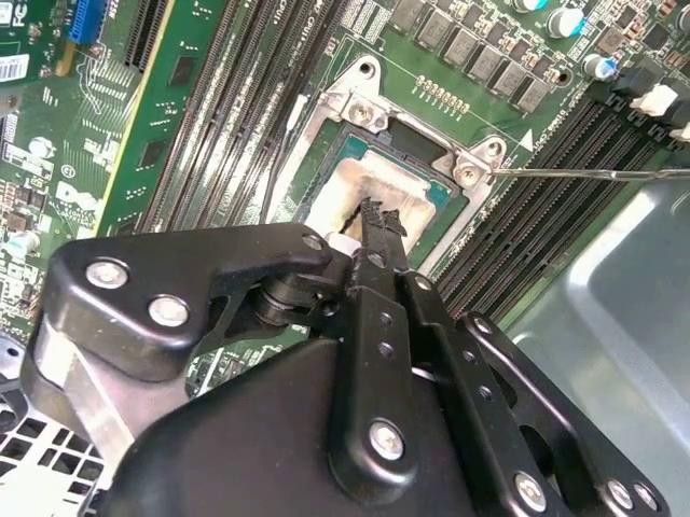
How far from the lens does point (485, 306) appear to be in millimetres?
197

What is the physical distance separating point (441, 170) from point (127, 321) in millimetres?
130

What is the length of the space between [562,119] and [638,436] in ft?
0.363

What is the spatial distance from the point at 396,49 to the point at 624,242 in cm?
12.0

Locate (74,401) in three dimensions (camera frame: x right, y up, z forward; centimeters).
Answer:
(-4.2, -2.3, 6.7)

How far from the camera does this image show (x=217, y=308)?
95 mm

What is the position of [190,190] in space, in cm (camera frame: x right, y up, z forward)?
(-5.9, 2.6, 16.6)

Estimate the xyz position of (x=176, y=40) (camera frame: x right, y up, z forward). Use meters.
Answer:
(-0.047, 0.061, 0.119)

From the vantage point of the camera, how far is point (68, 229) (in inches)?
6.99

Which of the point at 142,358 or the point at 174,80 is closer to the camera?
the point at 142,358

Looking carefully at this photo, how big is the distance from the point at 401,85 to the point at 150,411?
0.130 m

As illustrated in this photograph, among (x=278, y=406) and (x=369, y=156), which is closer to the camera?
(x=278, y=406)

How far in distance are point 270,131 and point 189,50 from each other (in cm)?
3.8

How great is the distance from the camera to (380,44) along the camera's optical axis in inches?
5.62

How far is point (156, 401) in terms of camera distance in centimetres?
6.4

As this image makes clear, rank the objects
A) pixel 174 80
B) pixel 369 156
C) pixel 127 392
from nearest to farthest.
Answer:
pixel 127 392 → pixel 174 80 → pixel 369 156

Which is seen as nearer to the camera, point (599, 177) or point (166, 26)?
point (166, 26)

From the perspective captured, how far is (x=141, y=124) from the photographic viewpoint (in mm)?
127

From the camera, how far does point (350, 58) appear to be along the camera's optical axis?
0.145m

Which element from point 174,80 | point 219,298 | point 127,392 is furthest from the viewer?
point 174,80

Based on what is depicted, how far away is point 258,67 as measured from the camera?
0.145 metres

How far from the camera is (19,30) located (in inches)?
4.38

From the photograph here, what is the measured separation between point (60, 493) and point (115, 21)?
0.760 feet
